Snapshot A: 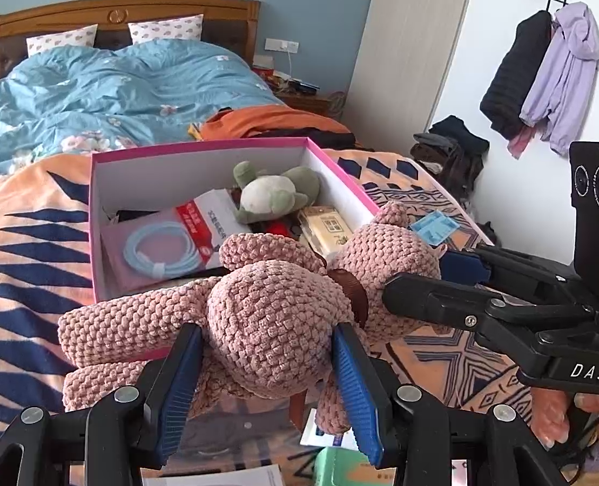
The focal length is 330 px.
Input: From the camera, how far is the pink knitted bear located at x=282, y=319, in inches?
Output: 4.1
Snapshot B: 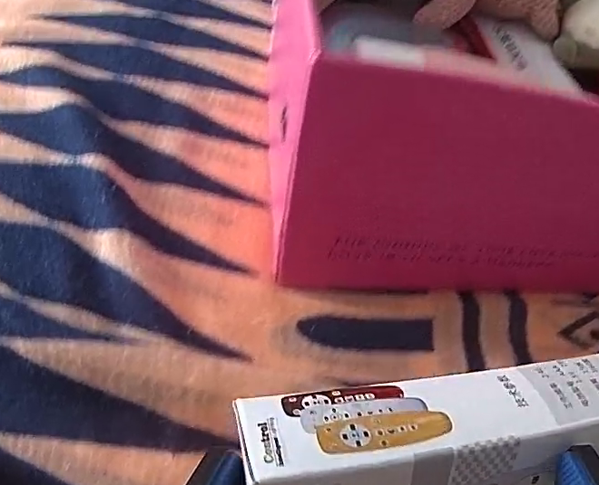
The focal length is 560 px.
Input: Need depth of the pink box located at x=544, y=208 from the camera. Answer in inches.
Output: 7.5
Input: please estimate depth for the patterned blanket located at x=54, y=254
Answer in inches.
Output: 8.7
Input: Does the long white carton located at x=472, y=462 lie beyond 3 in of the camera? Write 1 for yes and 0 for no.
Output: 1
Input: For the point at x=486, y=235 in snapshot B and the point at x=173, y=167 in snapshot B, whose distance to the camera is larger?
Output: point at x=173, y=167 in snapshot B
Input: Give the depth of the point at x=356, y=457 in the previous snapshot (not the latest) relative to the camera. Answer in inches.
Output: 9.2
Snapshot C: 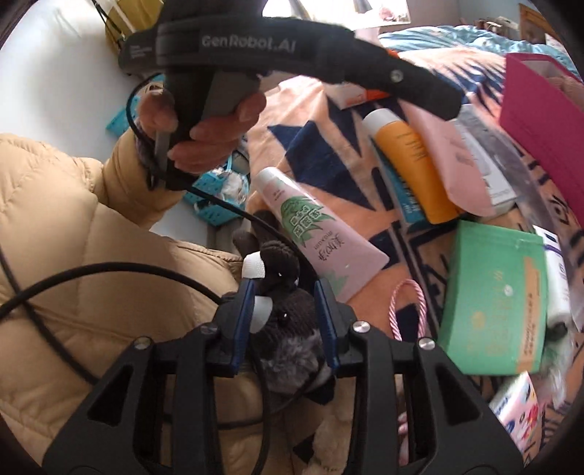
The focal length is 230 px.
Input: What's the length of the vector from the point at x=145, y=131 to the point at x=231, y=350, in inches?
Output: 6.1
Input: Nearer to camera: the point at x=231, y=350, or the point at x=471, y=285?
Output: point at x=231, y=350
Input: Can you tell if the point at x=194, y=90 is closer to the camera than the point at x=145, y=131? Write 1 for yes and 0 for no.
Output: 1
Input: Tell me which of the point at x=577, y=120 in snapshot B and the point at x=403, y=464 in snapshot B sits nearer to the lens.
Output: point at x=403, y=464 in snapshot B
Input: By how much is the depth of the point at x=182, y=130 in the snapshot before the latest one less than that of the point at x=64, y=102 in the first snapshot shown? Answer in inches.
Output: 27.1
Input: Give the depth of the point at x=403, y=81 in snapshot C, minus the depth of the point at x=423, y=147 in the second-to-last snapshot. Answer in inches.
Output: -4.0
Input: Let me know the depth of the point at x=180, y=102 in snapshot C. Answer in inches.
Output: 4.1
